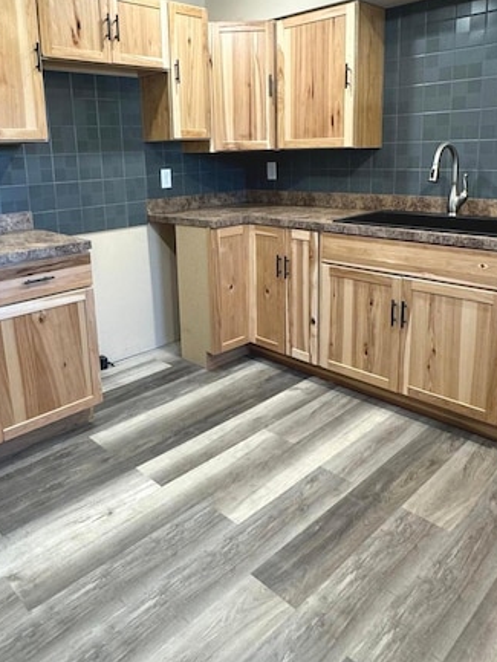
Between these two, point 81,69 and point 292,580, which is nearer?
point 292,580

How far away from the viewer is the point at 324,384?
3.00m

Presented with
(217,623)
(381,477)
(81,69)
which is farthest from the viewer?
(81,69)

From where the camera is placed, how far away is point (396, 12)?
2657 millimetres

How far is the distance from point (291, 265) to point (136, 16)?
162 centimetres

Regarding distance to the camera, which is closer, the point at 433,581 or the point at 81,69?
the point at 433,581

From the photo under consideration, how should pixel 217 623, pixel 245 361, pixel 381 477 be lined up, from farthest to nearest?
pixel 245 361
pixel 381 477
pixel 217 623

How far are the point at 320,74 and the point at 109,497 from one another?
2.42 meters

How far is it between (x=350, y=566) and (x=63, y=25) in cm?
256

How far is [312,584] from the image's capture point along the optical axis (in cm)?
172

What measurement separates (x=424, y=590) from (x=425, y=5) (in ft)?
8.91

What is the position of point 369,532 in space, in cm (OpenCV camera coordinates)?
(41, 67, 191)

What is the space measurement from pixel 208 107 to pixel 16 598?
2588 millimetres

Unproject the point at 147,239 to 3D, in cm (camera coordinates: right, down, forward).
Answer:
(-68, -64, 327)

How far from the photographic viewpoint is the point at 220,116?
297 centimetres

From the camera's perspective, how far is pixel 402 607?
165 cm

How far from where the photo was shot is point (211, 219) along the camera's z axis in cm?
290

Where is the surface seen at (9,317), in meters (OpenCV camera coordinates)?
(-1.04, -0.08, 2.15)

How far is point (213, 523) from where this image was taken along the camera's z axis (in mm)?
1947

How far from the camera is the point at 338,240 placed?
265cm

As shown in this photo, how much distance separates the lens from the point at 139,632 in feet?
5.12

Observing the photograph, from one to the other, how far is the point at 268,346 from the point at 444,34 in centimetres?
202

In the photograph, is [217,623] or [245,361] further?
[245,361]
